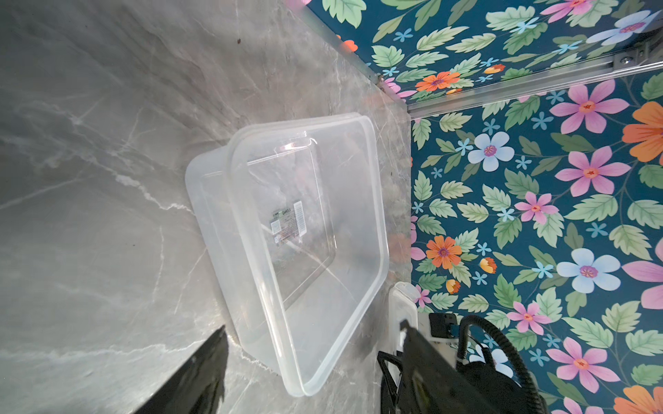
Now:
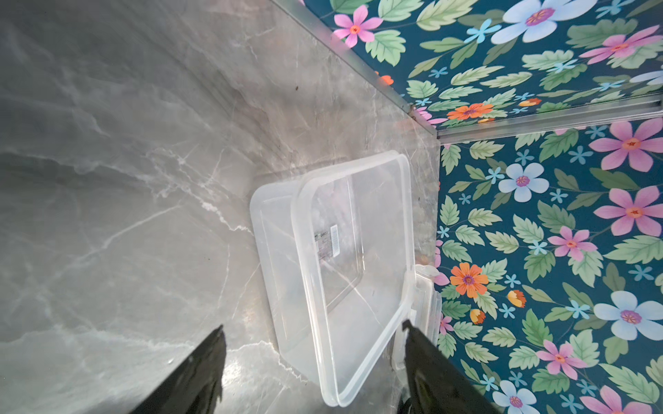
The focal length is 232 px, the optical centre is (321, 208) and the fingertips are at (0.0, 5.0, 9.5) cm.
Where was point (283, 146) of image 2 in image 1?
[226, 109]
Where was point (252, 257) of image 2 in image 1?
[196, 240]
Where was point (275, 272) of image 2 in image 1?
[227, 256]
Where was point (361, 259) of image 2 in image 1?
[332, 237]
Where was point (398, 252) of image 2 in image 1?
[370, 226]
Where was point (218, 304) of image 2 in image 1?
[153, 297]
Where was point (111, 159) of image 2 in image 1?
out of view
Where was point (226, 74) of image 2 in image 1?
[135, 12]
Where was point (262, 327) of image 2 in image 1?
[216, 319]
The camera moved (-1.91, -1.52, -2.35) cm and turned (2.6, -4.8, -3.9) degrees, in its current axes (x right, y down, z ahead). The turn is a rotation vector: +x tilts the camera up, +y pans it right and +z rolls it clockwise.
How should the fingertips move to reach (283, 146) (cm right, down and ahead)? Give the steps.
Match in image 1: (226, 109)
Lens distortion: small
With the camera's turn undone = (226, 109) rotated by (-2.6, 4.8, 3.9) degrees = (256, 119)
Parallax in x = 256 − 283 = -27 px
Pixels from centre = 256 − 321 = -65 px
Depth = (focal length × move right − pixels from centre × move ahead) / parallax = (232 × (-1.91) − (-65) × (-2.35)) / (-27) = (-443.12 − 152.75) / (-27) = -595.87 / (-27) = 22.1 cm
Right of the camera ≈ -3.6 cm
Down from the camera ≈ -5.6 cm
From the fingertips = (right, down, depth) − fingertips = (-3.6, -5.6, 22.1) − (0.0, 5.0, 9.5) = (-3.6, -10.6, 12.6) cm
If I closed now, would that point be between the fingertips? no
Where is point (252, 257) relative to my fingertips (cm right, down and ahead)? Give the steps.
Match in image 1: (196, 240)
Lens distortion: small
With the camera's turn undone = (196, 240) rotated by (-2.6, 4.8, 3.9) degrees = (217, 242)
Parallax in x = 217 − 252 = -35 px
Pixels from centre = 217 − 321 = -104 px
Depth = (focal length × move right − pixels from centre × move ahead) / parallax = (232 × (-1.91) − (-104) × (-2.35)) / (-35) = (-443.12 − 244.4) / (-35) = -687.52 / (-35) = 19.6 cm
Right of the camera ≈ -5.8 cm
Down from the camera ≈ 3.9 cm
From the fingertips = (right, down, depth) − fingertips = (-5.8, 3.9, 19.6) − (0.0, 5.0, 9.5) = (-5.8, -1.1, 10.1) cm
If I closed now, would that point be between the fingertips? no
